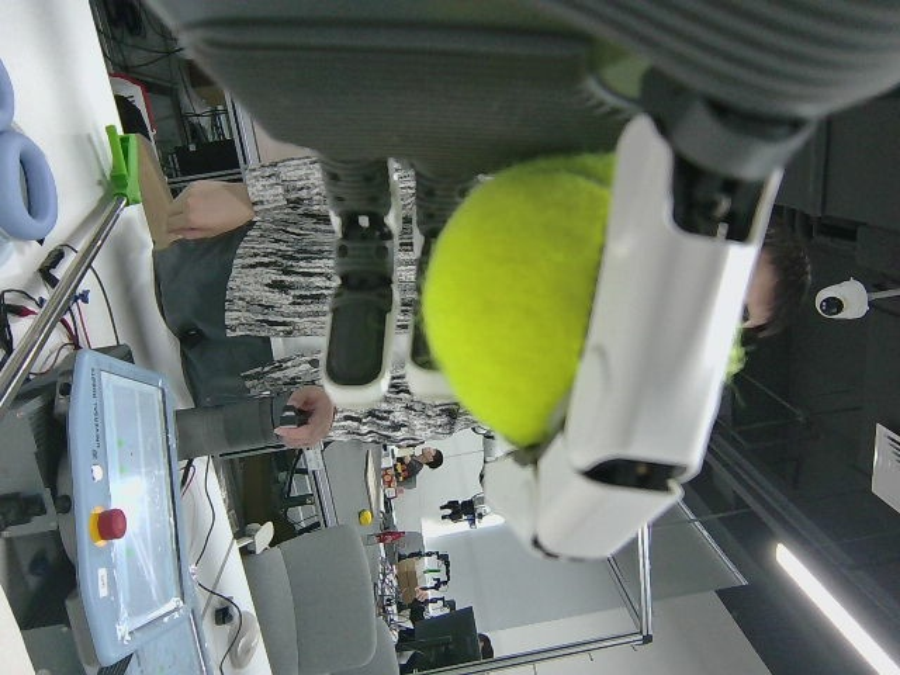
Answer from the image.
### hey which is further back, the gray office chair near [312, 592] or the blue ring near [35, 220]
The gray office chair.

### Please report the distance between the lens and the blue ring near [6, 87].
About 57.6 cm.

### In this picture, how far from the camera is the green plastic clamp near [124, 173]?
About 97.6 cm.

